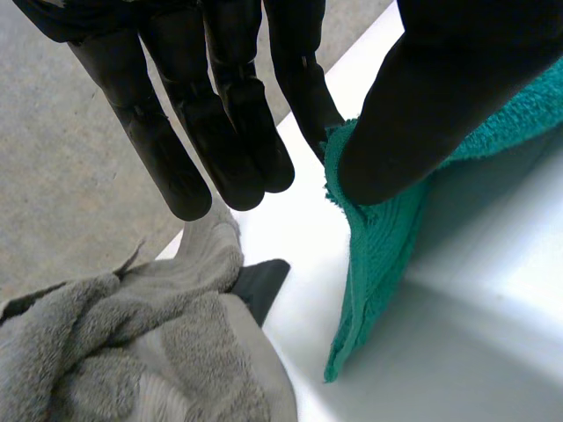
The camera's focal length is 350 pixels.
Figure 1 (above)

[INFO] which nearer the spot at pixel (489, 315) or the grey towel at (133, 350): spot at pixel (489, 315)
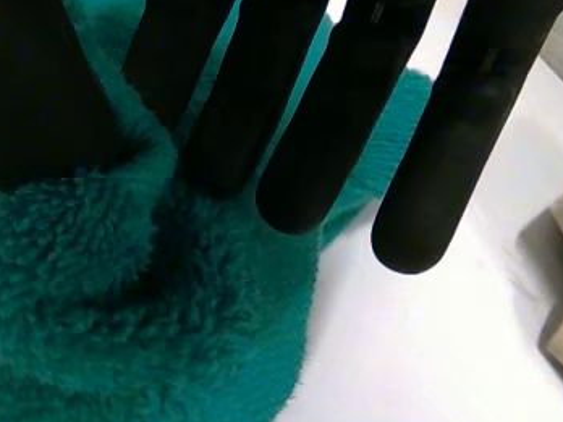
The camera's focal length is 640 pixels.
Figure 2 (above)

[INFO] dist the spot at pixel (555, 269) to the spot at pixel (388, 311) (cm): 12.7
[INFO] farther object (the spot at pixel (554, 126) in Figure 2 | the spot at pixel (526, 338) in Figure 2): spot at pixel (554, 126) in Figure 2
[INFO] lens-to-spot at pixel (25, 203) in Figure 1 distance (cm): 55.2
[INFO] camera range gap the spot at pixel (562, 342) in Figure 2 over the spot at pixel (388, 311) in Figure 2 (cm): 3.5
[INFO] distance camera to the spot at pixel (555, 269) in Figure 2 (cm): 29.4
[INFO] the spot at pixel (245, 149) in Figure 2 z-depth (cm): 13.6
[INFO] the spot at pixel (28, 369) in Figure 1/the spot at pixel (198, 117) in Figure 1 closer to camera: spot at pixel (198, 117) in Figure 1
